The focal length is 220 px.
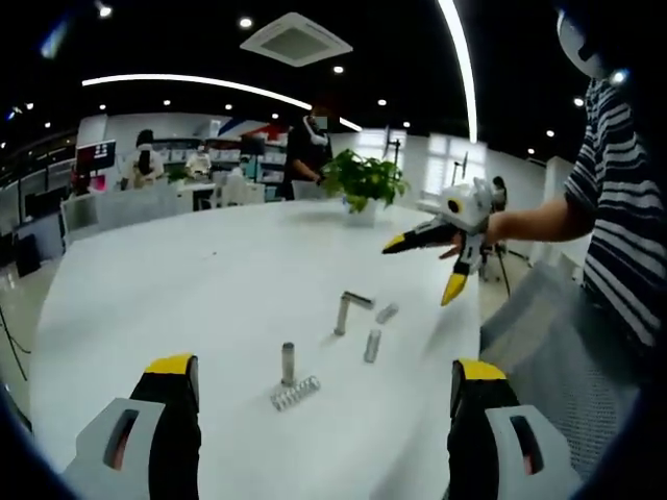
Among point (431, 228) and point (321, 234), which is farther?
point (321, 234)

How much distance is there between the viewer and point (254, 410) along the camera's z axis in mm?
166

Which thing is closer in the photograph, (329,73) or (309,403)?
(309,403)

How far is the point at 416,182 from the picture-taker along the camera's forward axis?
13.923 feet

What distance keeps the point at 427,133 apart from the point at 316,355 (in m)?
5.016

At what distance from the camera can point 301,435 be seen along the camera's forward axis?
0.489 ft

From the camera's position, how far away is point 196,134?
11.514 feet

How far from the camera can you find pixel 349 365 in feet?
0.794

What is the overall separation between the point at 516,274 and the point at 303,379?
403.8 centimetres

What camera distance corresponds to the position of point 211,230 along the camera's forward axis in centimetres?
68.8

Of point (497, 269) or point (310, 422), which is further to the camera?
point (497, 269)

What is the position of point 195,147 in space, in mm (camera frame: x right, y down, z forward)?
(-2867, -2338, 3579)

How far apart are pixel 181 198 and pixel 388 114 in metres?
4.336

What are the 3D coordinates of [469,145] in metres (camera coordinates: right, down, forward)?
(2.857, -2.339, 3.473)

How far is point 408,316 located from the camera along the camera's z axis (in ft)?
1.151

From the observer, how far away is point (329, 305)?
360 millimetres

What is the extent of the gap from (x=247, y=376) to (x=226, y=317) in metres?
0.116
